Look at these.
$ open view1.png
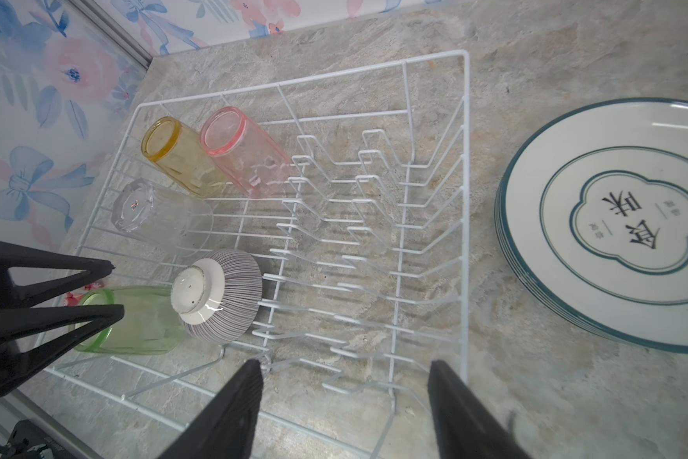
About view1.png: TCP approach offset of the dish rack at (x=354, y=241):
23 centimeters
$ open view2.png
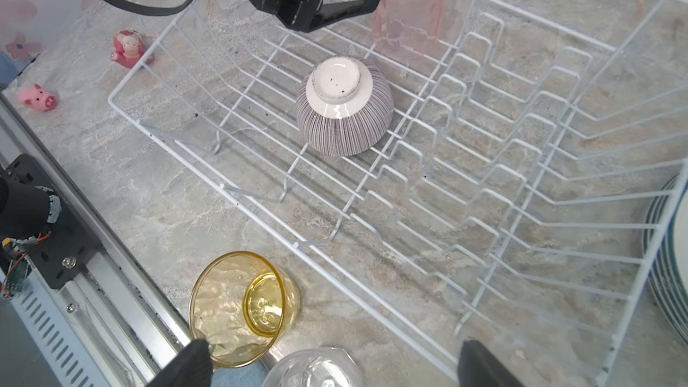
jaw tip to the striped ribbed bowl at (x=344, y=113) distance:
25 centimeters
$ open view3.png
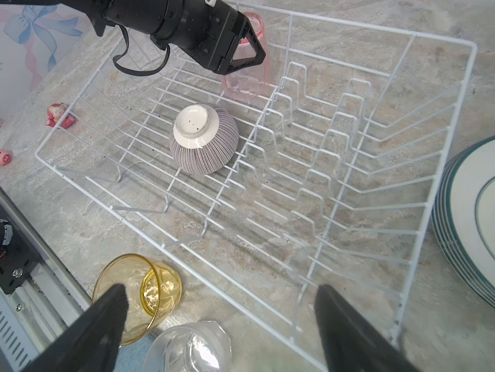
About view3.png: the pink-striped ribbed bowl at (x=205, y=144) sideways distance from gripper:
2 centimeters to the left
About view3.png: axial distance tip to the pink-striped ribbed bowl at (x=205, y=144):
24 centimeters
